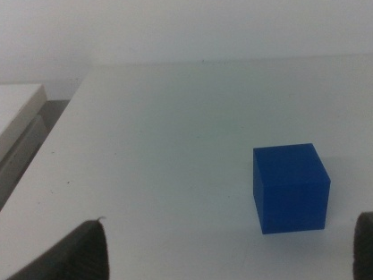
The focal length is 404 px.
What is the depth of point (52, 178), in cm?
39.6
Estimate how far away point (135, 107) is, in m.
0.51
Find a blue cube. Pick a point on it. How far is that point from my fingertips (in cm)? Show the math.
Where the fingertips would meet: at (230, 248), depth ≈ 11.9 cm
Blue cube: at (290, 189), depth ≈ 29.1 cm
Ahead = object depth − fingertip depth = 29.1 − 11.9 = 17.2 cm
Right of the fingertips ≈ 4.9 cm
Down from the fingertips ≈ 0.3 cm
Straight-line distance = √(ahead² + right² + down²) = √(17.2² + 4.9² + 0.3²) = 17.9 cm
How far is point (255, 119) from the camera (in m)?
0.47
